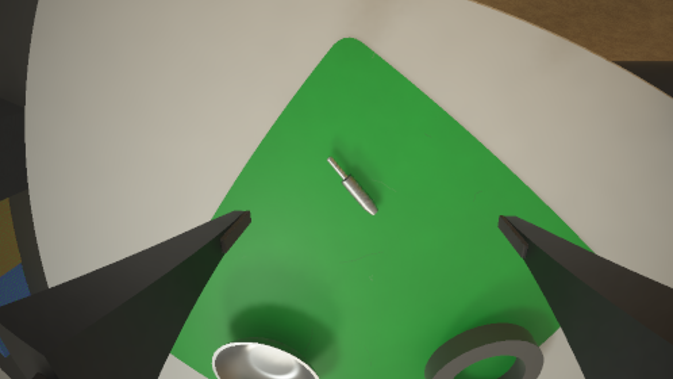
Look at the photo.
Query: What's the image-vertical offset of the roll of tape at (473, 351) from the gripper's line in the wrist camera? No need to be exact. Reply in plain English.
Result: I'd say 15 cm down.
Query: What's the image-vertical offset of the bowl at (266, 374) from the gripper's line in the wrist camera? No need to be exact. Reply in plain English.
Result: I'd say 21 cm down.
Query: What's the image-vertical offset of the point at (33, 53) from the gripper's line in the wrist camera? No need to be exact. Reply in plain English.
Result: I'd say 11 cm up.
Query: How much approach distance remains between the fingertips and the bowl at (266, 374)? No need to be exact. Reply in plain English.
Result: The bowl at (266, 374) is 8 cm ahead.
